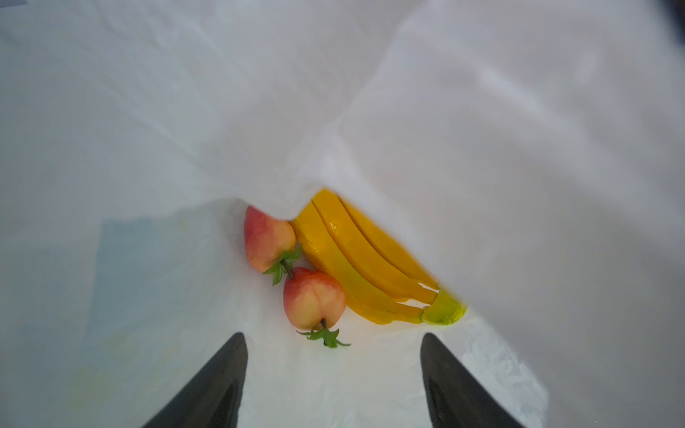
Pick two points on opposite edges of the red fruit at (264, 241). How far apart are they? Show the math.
Real size ≈ 5.4 cm
Opposite edges: (253, 267), (274, 219)
Size in pixels = √((274 - 253)² + (267 - 219)²) = 52 px
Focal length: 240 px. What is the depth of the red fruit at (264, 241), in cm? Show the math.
Depth = focal length · real size / size in pixels = 240 · 5.4 / 52 = 24.9 cm
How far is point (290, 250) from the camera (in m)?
0.26
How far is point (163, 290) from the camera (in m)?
0.24
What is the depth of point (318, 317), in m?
0.24
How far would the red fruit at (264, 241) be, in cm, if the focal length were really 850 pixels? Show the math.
Depth = focal length · real size / size in pixels = 850 · 5.4 / 52 = 88.3 cm
